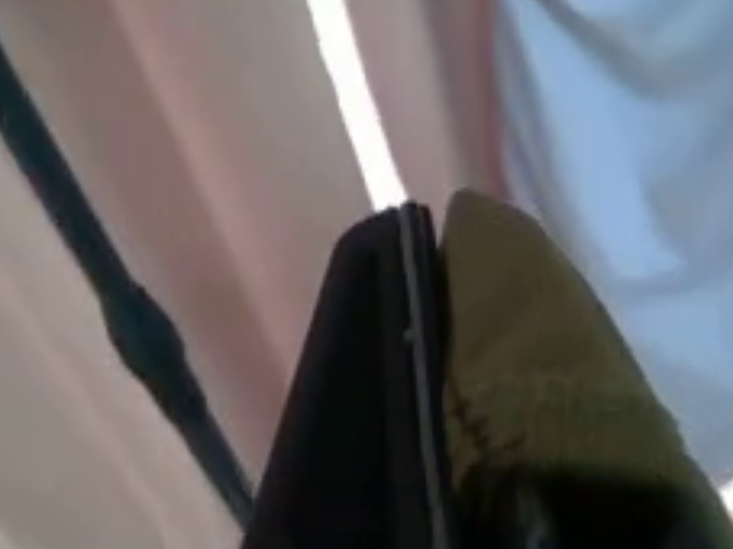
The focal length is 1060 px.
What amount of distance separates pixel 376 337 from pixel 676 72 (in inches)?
20.66

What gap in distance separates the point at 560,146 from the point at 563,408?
58.4 cm

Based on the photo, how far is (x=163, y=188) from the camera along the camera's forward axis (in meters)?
0.757

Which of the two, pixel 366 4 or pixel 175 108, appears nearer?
pixel 366 4

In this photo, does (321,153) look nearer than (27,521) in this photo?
Yes

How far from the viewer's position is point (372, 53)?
0.643 m

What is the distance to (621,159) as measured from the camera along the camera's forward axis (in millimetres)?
658

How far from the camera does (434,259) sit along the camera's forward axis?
4.73 inches

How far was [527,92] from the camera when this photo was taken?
25.53 inches

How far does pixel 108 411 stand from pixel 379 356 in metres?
0.862

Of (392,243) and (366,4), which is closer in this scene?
(392,243)

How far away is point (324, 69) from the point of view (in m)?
0.657

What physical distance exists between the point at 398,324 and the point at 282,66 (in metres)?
0.570

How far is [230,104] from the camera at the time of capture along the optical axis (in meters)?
0.699

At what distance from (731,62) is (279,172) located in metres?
0.310

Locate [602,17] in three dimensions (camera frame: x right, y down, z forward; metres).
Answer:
(0.126, -0.138, 0.572)

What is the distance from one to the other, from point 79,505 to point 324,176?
1.425 feet

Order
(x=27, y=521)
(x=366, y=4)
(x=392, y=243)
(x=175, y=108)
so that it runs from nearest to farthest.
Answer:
1. (x=392, y=243)
2. (x=366, y=4)
3. (x=175, y=108)
4. (x=27, y=521)

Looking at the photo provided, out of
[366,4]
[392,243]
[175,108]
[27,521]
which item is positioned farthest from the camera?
[27,521]

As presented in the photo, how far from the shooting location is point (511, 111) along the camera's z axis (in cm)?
67.4

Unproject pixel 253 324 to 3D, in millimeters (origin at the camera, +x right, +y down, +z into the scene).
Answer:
(-98, 42, 899)

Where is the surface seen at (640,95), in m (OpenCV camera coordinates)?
(0.159, -0.105, 0.621)

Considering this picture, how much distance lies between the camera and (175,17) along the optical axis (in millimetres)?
653
